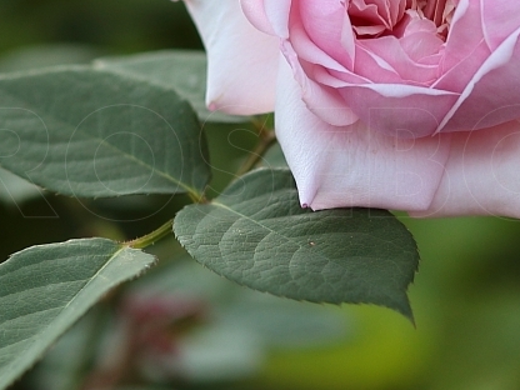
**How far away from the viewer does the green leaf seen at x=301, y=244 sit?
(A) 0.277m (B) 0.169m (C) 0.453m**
A

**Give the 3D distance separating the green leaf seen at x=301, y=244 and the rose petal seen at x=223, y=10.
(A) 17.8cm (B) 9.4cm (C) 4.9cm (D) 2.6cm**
C

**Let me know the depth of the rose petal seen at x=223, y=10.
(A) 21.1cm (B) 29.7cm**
B

